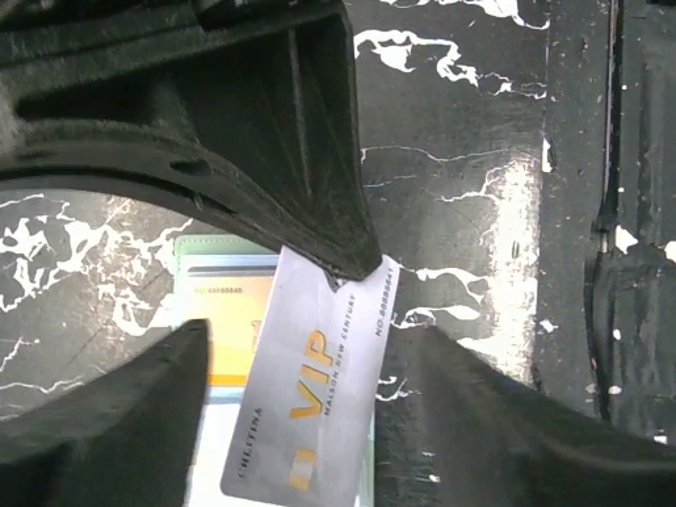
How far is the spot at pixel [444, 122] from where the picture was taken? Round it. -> 30 cm
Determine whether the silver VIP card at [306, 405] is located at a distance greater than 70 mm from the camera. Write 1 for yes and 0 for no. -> 1
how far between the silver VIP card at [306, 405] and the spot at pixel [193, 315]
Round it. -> 14 cm
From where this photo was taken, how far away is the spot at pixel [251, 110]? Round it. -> 14 cm
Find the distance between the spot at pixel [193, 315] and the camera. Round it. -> 28 cm
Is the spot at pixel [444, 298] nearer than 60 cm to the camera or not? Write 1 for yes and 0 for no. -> 1
